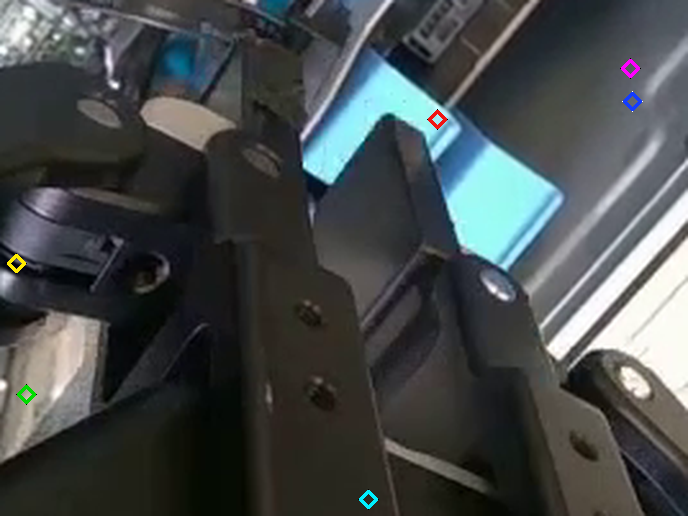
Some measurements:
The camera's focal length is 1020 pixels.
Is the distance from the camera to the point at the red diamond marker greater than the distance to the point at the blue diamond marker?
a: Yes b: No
b: No
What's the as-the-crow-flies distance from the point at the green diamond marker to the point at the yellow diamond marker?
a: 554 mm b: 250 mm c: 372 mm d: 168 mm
d: 168 mm
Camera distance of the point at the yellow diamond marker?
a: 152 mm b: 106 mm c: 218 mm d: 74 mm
b: 106 mm
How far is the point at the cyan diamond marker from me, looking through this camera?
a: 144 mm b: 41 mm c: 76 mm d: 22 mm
c: 76 mm
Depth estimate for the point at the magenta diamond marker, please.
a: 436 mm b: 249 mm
b: 249 mm
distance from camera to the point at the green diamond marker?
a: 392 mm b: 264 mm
b: 264 mm
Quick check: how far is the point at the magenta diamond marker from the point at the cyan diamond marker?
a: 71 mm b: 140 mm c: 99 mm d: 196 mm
d: 196 mm
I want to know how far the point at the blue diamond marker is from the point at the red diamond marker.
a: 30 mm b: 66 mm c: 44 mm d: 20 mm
b: 66 mm
